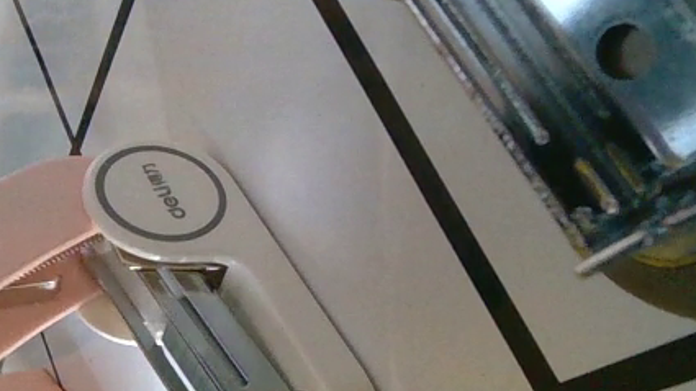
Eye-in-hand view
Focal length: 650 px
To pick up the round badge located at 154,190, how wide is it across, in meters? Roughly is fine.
0.02 m.

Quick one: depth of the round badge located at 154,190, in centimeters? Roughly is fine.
10 cm.

